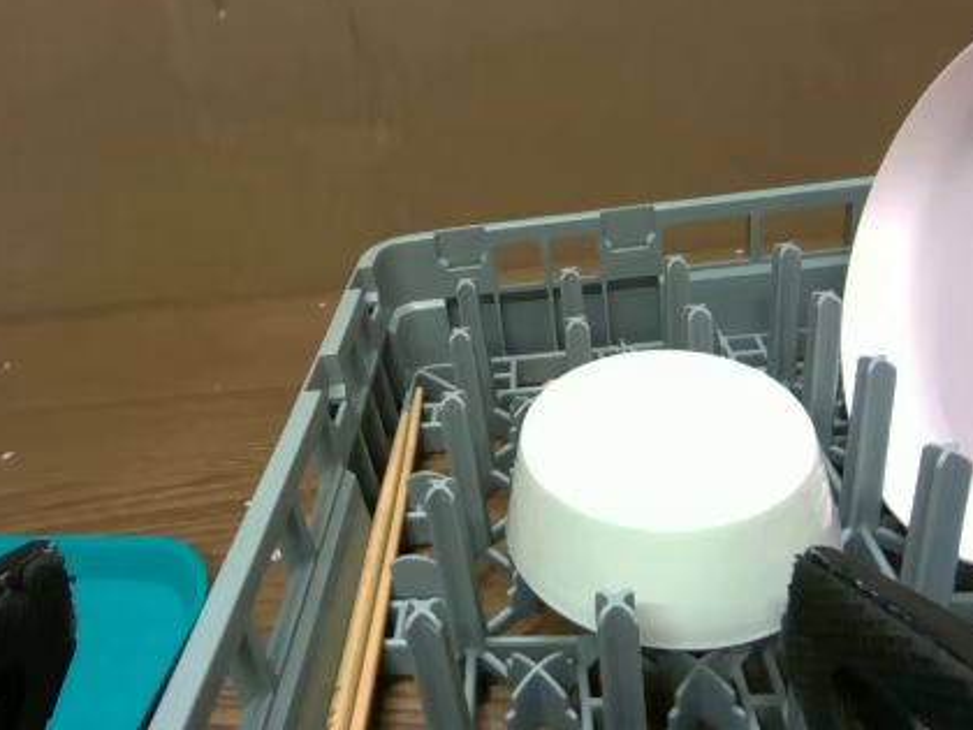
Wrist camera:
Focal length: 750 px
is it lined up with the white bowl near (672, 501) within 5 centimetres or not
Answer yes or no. No
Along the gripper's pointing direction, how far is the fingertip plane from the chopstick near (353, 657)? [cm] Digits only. 12.5
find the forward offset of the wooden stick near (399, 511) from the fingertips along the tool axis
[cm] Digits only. 21.1
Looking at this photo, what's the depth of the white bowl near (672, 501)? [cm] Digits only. 22.6
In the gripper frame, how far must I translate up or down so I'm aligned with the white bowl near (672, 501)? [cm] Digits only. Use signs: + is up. -7.5
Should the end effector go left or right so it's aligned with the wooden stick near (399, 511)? left
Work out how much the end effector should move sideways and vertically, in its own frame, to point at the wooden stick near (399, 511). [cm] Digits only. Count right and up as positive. (-1.4, -16.1)
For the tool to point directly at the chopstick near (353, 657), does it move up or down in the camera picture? down
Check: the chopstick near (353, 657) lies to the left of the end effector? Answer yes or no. Yes
